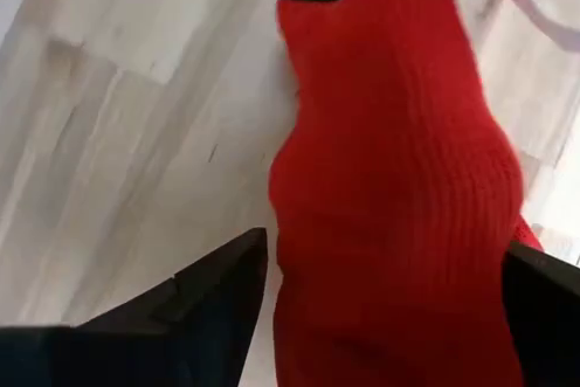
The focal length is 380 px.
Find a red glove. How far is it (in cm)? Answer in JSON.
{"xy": [391, 177], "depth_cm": 8.7}
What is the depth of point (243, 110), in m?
0.118
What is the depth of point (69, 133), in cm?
10.8
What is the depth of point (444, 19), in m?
0.093
